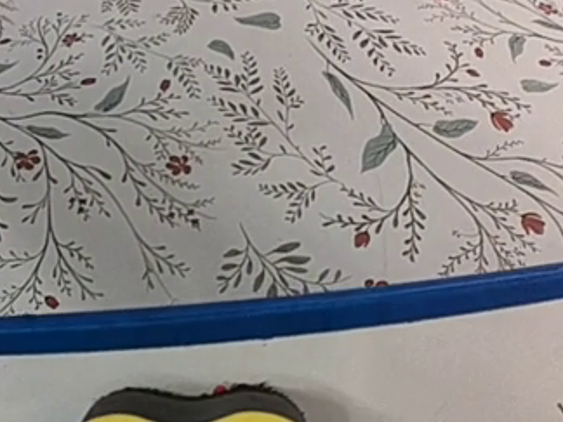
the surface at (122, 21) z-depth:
0.390 m.
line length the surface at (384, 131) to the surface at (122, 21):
0.196 m.
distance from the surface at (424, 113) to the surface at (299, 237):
0.119 m.
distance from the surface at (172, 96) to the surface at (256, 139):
0.061 m.
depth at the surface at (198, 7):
0.400 m.
